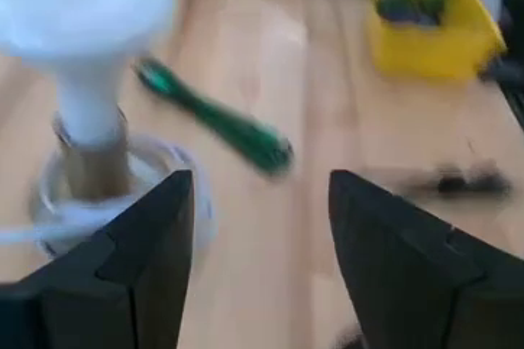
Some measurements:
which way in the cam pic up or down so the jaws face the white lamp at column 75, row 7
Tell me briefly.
Up from the camera's view.
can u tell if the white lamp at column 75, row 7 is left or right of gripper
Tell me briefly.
Should be left.
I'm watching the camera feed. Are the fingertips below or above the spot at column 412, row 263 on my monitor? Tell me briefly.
In the image, the fingertips are above the spot at column 412, row 263.
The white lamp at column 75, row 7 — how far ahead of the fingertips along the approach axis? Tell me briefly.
111 millimeters more.
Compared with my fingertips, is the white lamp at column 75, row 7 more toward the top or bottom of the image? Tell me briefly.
The white lamp at column 75, row 7 is nearer the top of the image than the fingertips.
